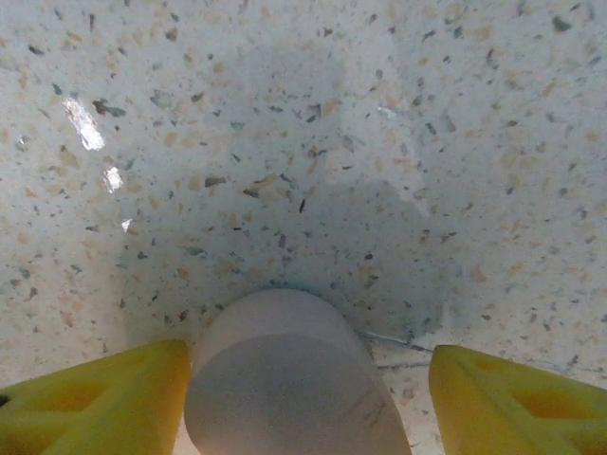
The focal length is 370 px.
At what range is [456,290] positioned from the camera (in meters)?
0.096

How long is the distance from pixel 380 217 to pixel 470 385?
0.130 feet

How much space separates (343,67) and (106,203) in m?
0.060

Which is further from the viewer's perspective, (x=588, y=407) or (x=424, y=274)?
(x=424, y=274)

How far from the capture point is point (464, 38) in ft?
0.253

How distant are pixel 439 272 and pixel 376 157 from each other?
3.4cm

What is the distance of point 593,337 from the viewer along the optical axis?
10.4cm

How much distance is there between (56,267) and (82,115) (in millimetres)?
37

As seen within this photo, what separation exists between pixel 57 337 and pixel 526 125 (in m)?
0.124

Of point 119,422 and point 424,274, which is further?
point 424,274

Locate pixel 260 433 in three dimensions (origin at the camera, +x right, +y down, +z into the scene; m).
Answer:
(-0.008, 0.040, 0.070)

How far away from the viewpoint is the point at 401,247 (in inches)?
3.59

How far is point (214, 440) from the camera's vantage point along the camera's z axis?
2.83 inches

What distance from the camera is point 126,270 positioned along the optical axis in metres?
0.088

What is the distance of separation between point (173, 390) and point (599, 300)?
0.114 meters

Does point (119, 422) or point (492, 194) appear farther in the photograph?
point (492, 194)

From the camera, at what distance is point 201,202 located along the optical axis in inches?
3.31

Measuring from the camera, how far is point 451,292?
3.79 inches

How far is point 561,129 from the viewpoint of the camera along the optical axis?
0.278 ft

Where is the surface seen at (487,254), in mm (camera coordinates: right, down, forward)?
(47, 7, 93)

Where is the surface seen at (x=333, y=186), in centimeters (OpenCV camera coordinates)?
(0.7, -0.9, 8.5)
